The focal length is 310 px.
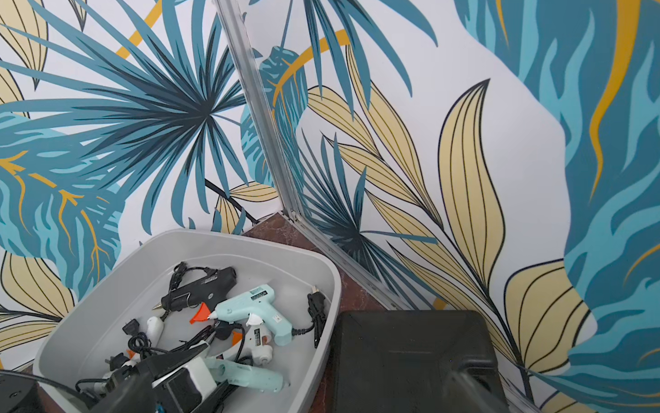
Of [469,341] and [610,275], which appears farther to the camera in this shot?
[469,341]

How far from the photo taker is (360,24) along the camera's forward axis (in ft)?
1.124

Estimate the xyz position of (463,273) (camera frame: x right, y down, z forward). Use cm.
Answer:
(16.4, 7.9, 40.6)

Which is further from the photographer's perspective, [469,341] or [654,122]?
[469,341]

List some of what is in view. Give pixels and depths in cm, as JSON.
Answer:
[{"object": "black case", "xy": [411, 385], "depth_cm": 35.3}]

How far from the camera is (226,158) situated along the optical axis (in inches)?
26.91

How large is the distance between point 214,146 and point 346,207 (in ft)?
1.048

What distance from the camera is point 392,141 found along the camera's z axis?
38.9cm

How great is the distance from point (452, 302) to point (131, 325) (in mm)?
564

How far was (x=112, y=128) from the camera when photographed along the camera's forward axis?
0.533 meters

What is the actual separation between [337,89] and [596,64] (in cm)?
27.9

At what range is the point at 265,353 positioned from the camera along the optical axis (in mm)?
457

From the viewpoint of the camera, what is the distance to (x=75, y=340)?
49.8cm

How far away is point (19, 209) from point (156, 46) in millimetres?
365

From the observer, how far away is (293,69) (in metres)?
0.503

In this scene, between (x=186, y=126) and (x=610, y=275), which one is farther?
(x=186, y=126)

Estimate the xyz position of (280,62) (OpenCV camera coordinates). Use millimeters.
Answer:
(-88, -231, 530)

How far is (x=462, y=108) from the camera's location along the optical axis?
29.5 cm
